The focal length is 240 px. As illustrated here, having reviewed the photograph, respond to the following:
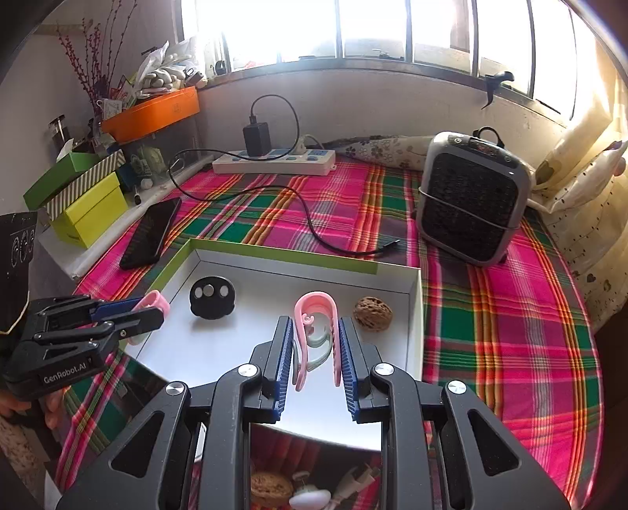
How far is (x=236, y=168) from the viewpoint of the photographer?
1.474 ft

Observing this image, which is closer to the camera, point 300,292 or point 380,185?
point 300,292

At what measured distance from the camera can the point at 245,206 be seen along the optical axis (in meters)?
0.352

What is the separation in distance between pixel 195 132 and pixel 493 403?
2.502 feet

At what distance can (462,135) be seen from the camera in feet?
0.586

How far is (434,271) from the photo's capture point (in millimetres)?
233

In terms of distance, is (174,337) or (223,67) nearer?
(174,337)

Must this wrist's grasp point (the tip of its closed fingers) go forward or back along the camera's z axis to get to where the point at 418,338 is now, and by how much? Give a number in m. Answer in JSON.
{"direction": "forward", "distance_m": 0.021}

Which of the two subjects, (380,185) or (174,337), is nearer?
(174,337)

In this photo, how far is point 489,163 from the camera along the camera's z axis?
162 millimetres

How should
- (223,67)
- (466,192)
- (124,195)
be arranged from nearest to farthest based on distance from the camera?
(466,192), (223,67), (124,195)

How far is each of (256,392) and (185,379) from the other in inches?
5.51

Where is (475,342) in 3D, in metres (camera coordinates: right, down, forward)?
(0.147, 0.071, 0.172)

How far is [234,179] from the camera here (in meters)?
0.433

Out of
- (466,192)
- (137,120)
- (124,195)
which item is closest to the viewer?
(466,192)

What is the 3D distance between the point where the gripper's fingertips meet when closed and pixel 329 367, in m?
0.063

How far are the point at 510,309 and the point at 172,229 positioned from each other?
0.456m

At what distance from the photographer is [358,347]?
0.305ft

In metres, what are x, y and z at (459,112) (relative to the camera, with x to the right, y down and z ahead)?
(0.288, -0.296, 0.341)

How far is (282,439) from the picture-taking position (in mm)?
135

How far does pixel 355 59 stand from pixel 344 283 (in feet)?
1.450

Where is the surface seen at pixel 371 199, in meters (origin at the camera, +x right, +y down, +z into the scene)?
(0.088, -0.095, 0.343)

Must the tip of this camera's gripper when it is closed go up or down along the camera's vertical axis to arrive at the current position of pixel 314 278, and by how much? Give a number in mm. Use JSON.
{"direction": "up", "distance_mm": 22}

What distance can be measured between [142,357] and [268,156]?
400 millimetres

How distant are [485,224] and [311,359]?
0.210 metres

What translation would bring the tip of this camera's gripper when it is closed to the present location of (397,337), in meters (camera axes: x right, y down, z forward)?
(0.069, 0.024, 0.055)

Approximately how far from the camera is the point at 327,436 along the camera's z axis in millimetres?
135
